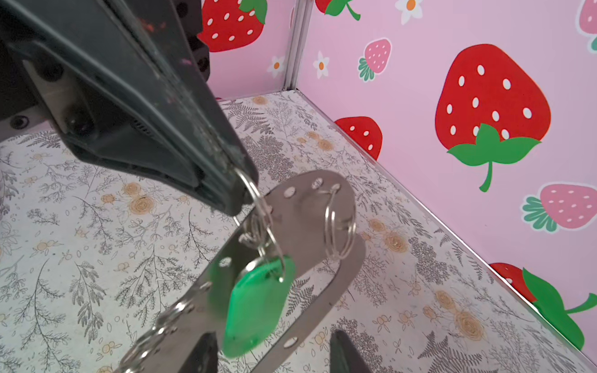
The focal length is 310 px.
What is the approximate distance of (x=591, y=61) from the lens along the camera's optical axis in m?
0.416

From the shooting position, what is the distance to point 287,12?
770 mm

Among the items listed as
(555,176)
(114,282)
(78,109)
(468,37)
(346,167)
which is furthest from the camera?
(346,167)

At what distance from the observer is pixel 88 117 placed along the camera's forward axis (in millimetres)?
100

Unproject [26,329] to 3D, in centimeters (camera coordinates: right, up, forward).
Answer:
(-31.5, -15.4, 33.0)

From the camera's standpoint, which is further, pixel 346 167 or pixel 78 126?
pixel 346 167

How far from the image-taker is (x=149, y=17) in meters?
0.078

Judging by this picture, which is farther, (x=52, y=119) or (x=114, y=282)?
(x=114, y=282)

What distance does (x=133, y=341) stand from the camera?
35.0 cm

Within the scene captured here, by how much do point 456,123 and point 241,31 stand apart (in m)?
0.517

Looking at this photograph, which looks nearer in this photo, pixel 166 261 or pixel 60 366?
pixel 60 366

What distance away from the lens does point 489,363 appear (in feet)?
1.437

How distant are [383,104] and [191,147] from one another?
0.660 m

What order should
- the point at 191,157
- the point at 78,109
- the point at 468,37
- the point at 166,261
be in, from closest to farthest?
the point at 191,157, the point at 78,109, the point at 166,261, the point at 468,37

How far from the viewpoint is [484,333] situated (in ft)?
1.529

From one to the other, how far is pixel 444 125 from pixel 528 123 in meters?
0.127

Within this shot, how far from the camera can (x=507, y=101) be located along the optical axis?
0.499 meters

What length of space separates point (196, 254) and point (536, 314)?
0.537m

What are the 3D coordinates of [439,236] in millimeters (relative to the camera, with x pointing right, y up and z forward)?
(252, -84, 580)

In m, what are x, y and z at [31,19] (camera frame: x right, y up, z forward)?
(-0.063, 0.037, 0.066)

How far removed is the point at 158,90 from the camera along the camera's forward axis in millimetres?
73

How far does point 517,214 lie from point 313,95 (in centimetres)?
52.9
